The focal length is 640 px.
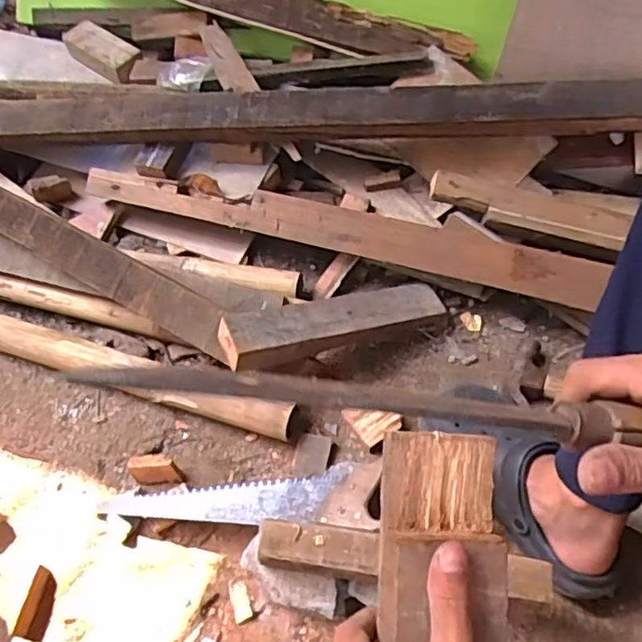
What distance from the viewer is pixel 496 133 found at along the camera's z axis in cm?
90.6

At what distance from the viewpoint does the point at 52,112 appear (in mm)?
964

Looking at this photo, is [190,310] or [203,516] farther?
[190,310]

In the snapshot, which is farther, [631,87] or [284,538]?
[631,87]

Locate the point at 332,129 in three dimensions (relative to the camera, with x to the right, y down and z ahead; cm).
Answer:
(1.7, -27.6, 91.4)

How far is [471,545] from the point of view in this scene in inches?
13.23

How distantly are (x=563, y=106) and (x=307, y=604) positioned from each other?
710mm

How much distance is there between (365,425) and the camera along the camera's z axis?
784mm

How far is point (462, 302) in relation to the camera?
900 mm

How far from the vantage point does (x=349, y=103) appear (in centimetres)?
90.0

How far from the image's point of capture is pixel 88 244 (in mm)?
849

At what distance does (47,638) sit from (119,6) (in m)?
0.983

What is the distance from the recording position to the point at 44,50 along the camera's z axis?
113.9 centimetres

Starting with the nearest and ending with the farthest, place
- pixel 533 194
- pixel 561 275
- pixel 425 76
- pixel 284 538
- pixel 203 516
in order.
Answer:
pixel 284 538 < pixel 203 516 < pixel 561 275 < pixel 533 194 < pixel 425 76

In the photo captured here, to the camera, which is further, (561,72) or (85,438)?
(561,72)

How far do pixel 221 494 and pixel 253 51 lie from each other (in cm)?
75.1

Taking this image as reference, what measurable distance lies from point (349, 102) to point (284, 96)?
9.4cm

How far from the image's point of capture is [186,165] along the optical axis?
3.281ft

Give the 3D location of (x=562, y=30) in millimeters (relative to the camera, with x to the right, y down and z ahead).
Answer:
(347, -416, 912)

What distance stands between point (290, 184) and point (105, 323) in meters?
0.357

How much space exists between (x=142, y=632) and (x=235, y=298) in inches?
16.56

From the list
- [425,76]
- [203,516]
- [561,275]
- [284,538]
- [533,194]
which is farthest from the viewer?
[425,76]

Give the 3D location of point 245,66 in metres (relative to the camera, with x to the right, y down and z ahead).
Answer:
(-0.120, -0.407, 1.016)
